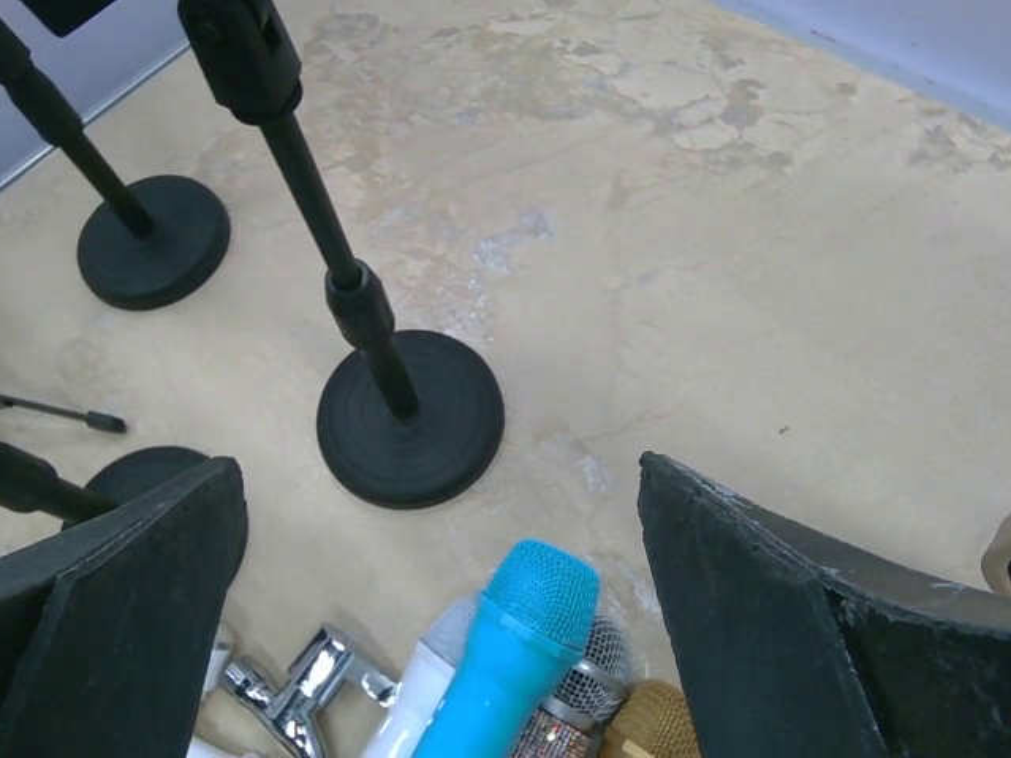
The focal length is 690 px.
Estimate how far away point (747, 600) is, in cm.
9.8
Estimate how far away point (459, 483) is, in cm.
38.1
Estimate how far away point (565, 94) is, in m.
0.505
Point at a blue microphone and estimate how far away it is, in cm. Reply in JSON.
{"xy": [540, 595], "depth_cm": 27.2}
